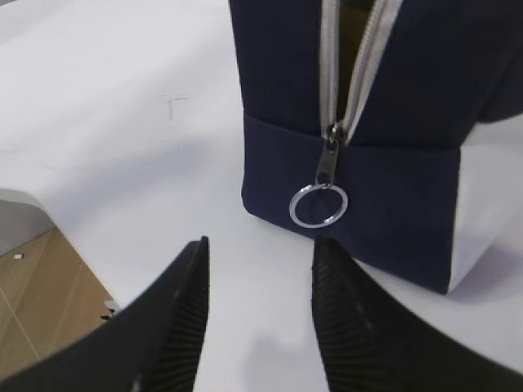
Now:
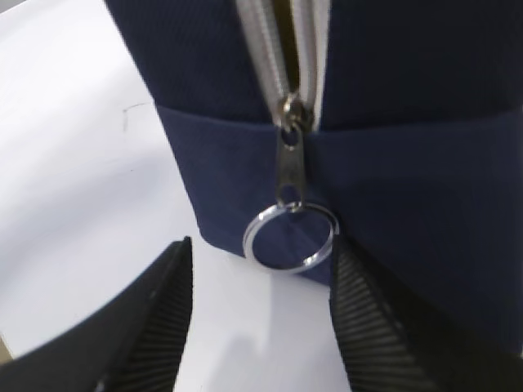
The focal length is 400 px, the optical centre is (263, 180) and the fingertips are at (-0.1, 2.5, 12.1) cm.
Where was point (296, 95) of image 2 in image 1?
[339, 123]
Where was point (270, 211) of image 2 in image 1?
[309, 187]
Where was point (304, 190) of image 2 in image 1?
[333, 177]
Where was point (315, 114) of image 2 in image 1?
[349, 135]
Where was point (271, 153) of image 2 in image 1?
[316, 153]
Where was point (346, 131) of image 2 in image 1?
[365, 147]
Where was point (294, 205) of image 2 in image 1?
[325, 185]
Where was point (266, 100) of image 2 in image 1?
[321, 123]
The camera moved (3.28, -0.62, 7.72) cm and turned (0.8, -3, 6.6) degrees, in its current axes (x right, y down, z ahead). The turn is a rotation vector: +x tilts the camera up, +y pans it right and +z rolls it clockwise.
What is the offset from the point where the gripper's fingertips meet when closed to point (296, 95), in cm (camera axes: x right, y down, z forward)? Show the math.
Same point in image 1: (339, 123)
Lens distortion: small
Corrected for the turn = (339, 123) rotated by (-0.8, 3, -6.6) degrees = (354, 118)
Parallax in x = 354 - 296 = 58 px
Pixels from centre = 354 - 263 = 91 px
Depth = (focal length × move right - pixels from centre × move ahead) / parallax = (400 × 3.28 - 91 × 7.72) / 58 = (1312 - 702.52) / 58 = 609.48 / 58 = 10.5 cm
Right of the camera = (x - centre x) × depth / focal length = (296 - 263) × 10.5 / 400 = 0.9 cm
Down from the camera = (y - centre y) × depth / focal length = (95 - 180) × 10.5 / 400 = -2.2 cm
From the fingertips = (right, down, depth) - fingertips = (0.9, -2.2, 10.5) - (-0.1, 2.5, 12.1) = (1.0, -4.7, -1.6) cm
Between the fingers? no
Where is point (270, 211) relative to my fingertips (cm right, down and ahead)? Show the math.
Same point in image 1: (309, 187)
Lens distortion: small
Corrected for the turn = (309, 187) rotated by (-0.8, 3, -6.6) degrees = (331, 186)
Parallax in x = 331 - 270 = 61 px
Pixels from centre = 331 - 263 = 68 px
Depth = (focal length × move right - pixels from centre × move ahead) / parallax = (400 × 3.28 - 68 × 7.72) / 61 = (1312 - 524.96) / 61 = 787.04 / 61 = 12.9 cm
Right of the camera = (x - centre x) × depth / focal length = (270 - 263) × 12.9 / 400 = 0.2 cm
Down from the camera = (y - centre y) × depth / focal length = (211 - 180) × 12.9 / 400 = 1.0 cm
From the fingertips = (right, down, depth) - fingertips = (0.2, 1.0, 12.9) - (-0.1, 2.5, 12.1) = (0.3, -1.5, 0.8) cm
Between the fingers? maybe
